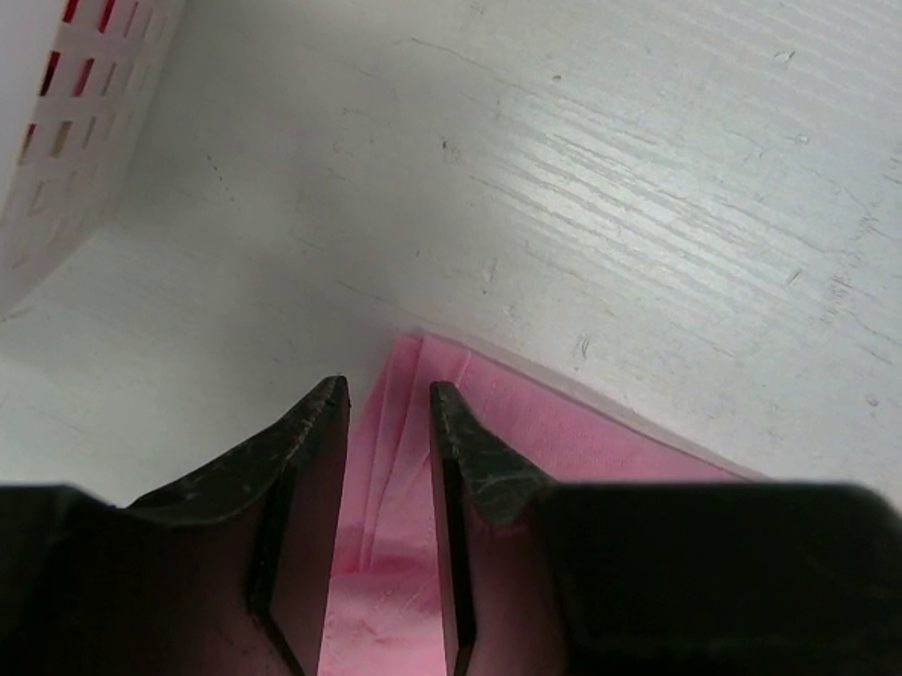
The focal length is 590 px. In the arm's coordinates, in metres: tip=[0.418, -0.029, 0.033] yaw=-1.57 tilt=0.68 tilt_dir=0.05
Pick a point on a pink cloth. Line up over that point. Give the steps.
Pink cloth: pixel (383, 631)
Where the gripper would land: (391, 374)
Offset right in the picture ≈ -0.002 m
Offset up in the picture ≈ -0.079 m
Picture right, in the arm's axes = (cos(yaw), sin(yaw)) = (cos(-1.57), sin(-1.57)) = (0.001, -1.000)
Picture up, in the arm's axes = (-sin(yaw), cos(yaw)) = (1.000, 0.001)
Move = offset right × picture right + offset up × picture up = -0.002 × (0.001, -1.000) + (-0.079) × (1.000, 0.001) = (-0.079, 0.002) m
Target = tip + move = (0.418, -0.029) + (-0.079, 0.002) = (0.339, -0.027) m
Length of the move = √((-0.079)² + 0.002²) = 0.079 m
Lined up before moving (within 0.02 m)? 0.079 ≥ 0.02, so no
